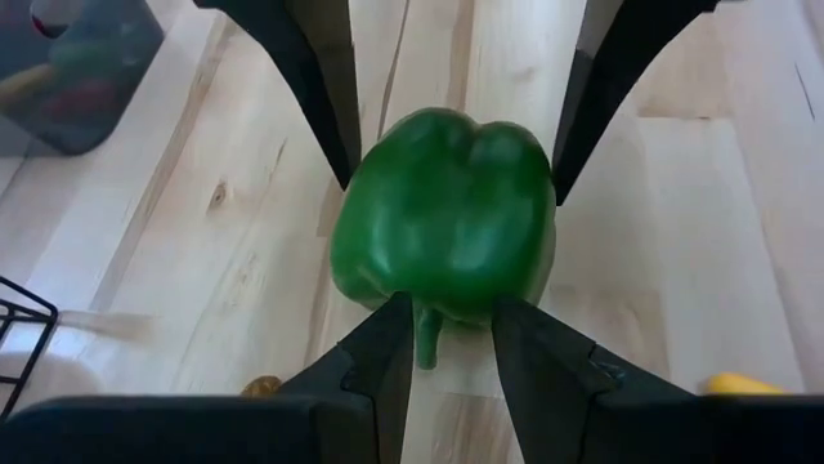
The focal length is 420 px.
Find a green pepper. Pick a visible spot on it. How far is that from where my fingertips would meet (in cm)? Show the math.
Where the fingertips would meet: at (454, 309), depth ≈ 11.0 cm
Green pepper: at (444, 233), depth ≈ 12.0 cm
Forward = object depth - fingertip depth = 12.0 - 11.0 = 1.0 cm
Right of the fingertips ≈ -0.2 cm
Down from the fingertips ≈ -2.0 cm
Total distance = √(forward² + right² + down²) = √(1.0² + (-0.2)² + (-2.0)²) = 2.2 cm
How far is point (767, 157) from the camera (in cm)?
18.9
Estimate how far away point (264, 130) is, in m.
0.241
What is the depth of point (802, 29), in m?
0.220
